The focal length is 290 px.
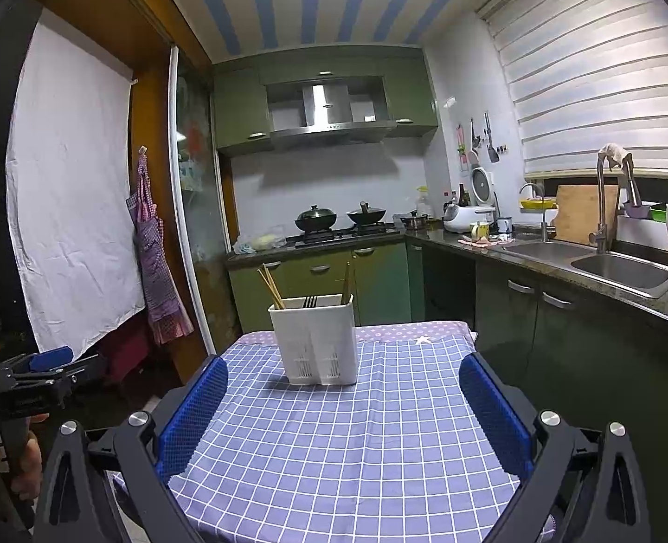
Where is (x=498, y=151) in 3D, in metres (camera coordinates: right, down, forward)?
(1.048, -0.782, 1.499)

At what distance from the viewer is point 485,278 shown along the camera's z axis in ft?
3.48

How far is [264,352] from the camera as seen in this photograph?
0.67 m

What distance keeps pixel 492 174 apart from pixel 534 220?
18.11 inches

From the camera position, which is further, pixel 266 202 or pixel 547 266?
pixel 266 202

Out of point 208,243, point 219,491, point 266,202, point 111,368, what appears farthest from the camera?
point 266,202

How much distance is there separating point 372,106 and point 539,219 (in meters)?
1.78

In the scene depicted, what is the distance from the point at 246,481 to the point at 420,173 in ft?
8.62

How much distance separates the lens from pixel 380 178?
2.42 metres

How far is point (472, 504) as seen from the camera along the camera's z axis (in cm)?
20.8

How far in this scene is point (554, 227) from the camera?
3.552 ft

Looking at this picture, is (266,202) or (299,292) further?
(266,202)

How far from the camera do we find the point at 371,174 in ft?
7.91

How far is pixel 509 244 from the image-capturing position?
110.2cm

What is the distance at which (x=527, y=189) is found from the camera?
1.37 metres

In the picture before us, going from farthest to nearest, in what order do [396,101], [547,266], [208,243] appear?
[396,101], [208,243], [547,266]

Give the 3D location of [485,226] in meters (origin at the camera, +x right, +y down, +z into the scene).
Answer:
(0.719, -0.220, 1.217)

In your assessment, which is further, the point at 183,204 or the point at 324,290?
the point at 324,290

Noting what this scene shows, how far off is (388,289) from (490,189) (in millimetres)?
1016

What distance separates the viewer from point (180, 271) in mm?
1367

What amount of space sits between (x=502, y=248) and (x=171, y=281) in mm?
1585

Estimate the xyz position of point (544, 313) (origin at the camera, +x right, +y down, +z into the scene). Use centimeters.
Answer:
(65.5, 12.7, 70.6)

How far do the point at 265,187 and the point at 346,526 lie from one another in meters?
2.42
